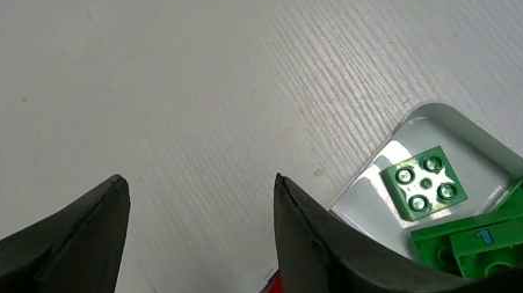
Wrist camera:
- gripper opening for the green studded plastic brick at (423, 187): 3.5 centimetres.
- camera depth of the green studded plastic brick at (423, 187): 25.2 centimetres.
